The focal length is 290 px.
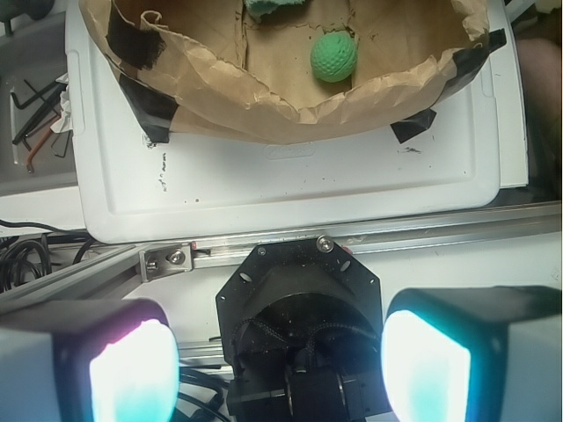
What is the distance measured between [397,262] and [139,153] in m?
0.27

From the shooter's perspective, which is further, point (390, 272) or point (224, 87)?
point (390, 272)

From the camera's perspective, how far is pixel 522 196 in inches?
10.30

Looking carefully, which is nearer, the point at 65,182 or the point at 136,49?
the point at 136,49

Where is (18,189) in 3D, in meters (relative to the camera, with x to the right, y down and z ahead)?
(-0.269, -0.027, 0.293)

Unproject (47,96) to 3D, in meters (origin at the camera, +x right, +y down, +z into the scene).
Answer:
(-0.243, -0.131, 0.300)

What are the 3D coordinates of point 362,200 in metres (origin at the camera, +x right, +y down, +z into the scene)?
(0.087, -0.013, 0.265)

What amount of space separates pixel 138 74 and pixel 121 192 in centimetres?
16.2

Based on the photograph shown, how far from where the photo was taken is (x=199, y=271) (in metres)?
0.28

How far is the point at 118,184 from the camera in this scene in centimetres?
27.6

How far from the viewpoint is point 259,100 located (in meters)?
0.13

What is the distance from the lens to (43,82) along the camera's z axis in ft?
0.98

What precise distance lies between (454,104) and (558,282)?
21.3 centimetres

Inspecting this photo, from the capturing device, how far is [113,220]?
0.898 feet

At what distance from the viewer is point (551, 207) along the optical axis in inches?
10.19

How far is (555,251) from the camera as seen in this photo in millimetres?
264

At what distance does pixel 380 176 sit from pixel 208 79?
189mm

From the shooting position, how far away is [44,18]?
0.29m

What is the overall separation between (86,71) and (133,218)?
0.491 feet

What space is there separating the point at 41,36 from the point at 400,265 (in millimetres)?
452
